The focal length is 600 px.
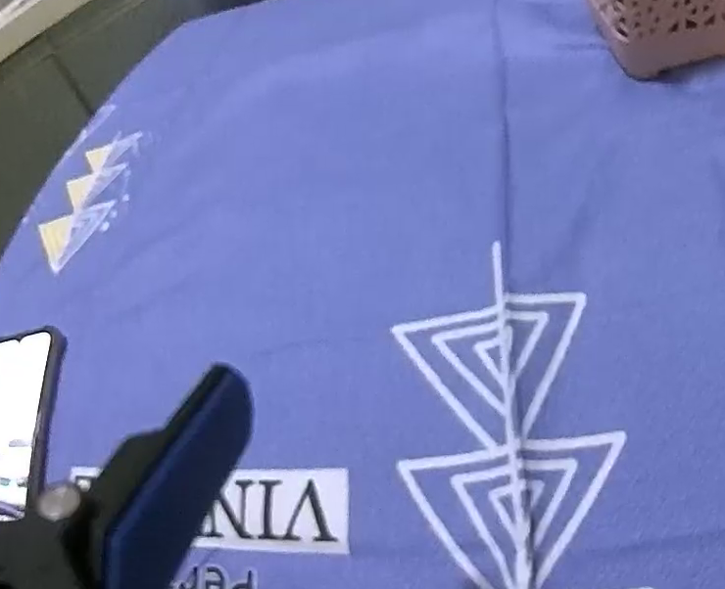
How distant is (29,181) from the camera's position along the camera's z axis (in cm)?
80.1

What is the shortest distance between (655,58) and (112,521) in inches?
12.73

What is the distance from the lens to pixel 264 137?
15.34 inches

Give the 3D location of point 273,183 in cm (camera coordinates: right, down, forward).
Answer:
(-5.4, -6.5, 35.7)

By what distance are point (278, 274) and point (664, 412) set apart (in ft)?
0.646

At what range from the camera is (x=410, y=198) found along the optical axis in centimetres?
30.7

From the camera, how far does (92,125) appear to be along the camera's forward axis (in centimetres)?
51.6

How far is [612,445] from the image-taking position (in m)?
0.202

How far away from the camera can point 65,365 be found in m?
0.341

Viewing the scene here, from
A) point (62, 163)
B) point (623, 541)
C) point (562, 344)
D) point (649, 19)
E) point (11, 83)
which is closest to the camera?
point (623, 541)

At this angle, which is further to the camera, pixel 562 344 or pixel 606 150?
pixel 606 150

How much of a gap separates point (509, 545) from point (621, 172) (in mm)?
178

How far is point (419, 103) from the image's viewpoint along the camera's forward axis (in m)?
0.349

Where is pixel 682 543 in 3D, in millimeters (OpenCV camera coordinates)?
(103, 90, 174)

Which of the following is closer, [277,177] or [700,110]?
[700,110]

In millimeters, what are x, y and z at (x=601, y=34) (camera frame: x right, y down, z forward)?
(141, -157, 320)

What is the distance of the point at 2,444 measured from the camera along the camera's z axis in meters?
0.316

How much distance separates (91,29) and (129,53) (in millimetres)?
64

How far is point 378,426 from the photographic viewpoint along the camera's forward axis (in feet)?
0.804

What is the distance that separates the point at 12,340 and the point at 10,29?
514 mm

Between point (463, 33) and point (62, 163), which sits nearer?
point (463, 33)

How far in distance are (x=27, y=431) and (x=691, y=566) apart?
33.8cm

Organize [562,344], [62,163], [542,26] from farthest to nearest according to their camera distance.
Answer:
[62,163] > [542,26] > [562,344]
